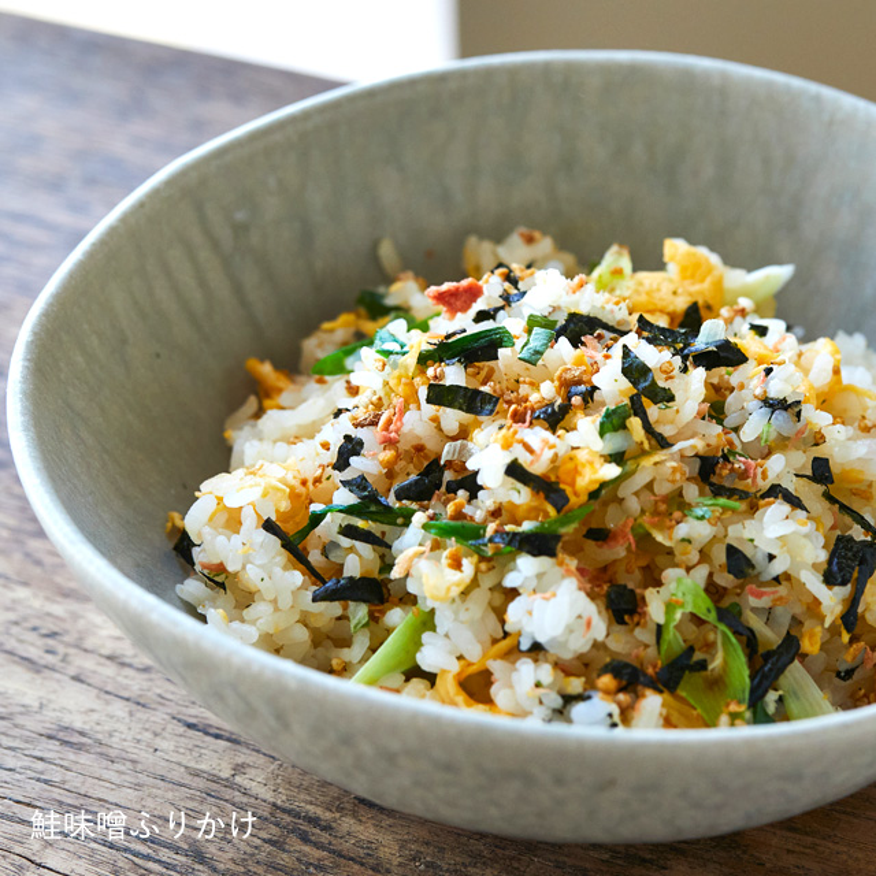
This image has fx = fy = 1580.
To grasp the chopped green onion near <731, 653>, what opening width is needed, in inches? It's about 0.6 in across.
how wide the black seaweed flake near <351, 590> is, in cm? 0.5 cm
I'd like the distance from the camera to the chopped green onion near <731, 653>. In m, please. Roughly 0.313 m.
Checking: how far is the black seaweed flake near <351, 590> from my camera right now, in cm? I'd estimate 33.2 cm.
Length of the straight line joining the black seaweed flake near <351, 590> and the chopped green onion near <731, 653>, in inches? I get 3.1 in.
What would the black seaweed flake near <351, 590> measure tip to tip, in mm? I'd say 15 mm.
